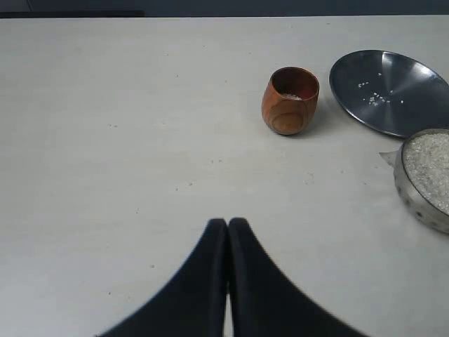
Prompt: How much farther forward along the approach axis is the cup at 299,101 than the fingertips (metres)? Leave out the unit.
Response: 0.333

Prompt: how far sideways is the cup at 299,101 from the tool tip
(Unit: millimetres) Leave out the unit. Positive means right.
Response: 95

